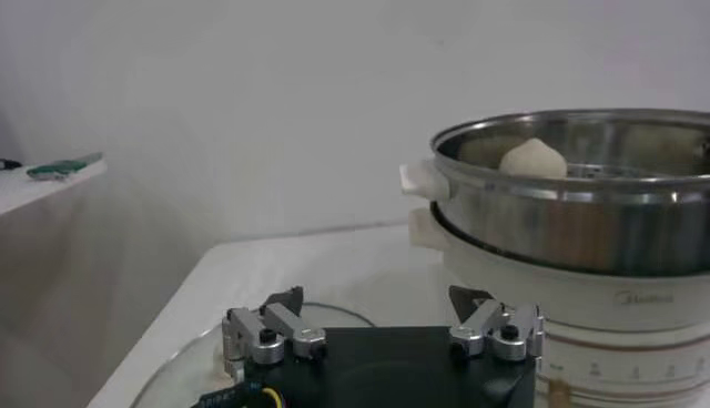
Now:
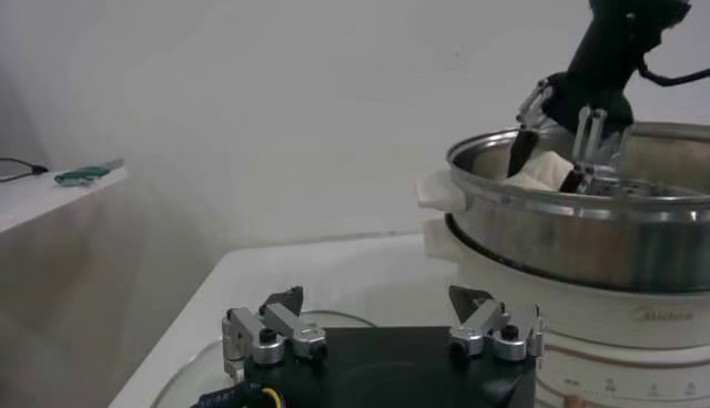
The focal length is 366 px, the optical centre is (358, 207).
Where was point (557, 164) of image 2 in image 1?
[540, 150]
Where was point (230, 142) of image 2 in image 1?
[212, 134]
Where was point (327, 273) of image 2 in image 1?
[313, 265]
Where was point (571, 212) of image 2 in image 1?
[555, 196]
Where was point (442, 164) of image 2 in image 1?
[425, 152]
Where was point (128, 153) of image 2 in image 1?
[106, 146]
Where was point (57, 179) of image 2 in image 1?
[29, 173]
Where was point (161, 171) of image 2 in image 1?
[141, 164]
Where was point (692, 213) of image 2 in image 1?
[673, 194]
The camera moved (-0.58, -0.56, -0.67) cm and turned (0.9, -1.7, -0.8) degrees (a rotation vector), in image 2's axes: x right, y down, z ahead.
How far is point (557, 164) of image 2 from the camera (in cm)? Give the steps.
In image 1: (540, 150)
Lens distortion: small
With the camera's turn undone = (540, 150) rotated by (-0.9, 1.7, 0.8) degrees = (554, 158)
Disparity in y = 158 - 164 = -6 px, too small to triangulate
Depth ≈ 42.4 cm
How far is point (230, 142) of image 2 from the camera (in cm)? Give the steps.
In image 1: (212, 134)
Lens distortion: small
With the camera's turn undone = (212, 134) rotated by (-0.9, 1.7, 0.8) degrees = (226, 139)
Disparity in x = 226 - 230 = -4 px, too small to triangulate
Depth ≈ 67.3 cm
